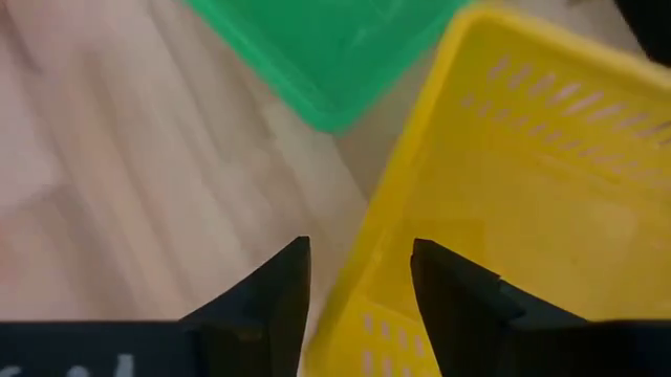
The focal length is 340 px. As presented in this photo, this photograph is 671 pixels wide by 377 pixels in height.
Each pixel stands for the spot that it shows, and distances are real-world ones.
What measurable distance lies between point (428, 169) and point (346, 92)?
4.8 cm

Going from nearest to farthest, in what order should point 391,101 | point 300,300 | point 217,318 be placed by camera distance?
point 217,318 < point 300,300 < point 391,101

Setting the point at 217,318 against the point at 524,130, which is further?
the point at 524,130

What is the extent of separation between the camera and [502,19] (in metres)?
0.102

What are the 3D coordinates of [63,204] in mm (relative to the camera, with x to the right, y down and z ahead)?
(-122, 6, 154)

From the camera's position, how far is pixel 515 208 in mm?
134

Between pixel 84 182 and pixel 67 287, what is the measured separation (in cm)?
4.8

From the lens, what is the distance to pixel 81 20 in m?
0.156

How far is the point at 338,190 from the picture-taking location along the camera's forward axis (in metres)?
0.149

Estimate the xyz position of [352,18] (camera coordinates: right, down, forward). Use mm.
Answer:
(8, -75, 148)

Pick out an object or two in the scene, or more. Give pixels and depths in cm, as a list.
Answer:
- yellow basket (503,189): 13.4 cm
- green basket (326,52): 14.8 cm

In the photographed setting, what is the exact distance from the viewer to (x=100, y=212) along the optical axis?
0.501 ft

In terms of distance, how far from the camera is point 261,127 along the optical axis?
15.1cm

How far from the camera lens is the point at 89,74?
15.5 cm

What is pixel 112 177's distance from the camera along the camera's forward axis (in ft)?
0.502

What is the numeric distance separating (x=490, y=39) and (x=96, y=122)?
165mm

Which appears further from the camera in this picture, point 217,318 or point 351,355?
point 351,355
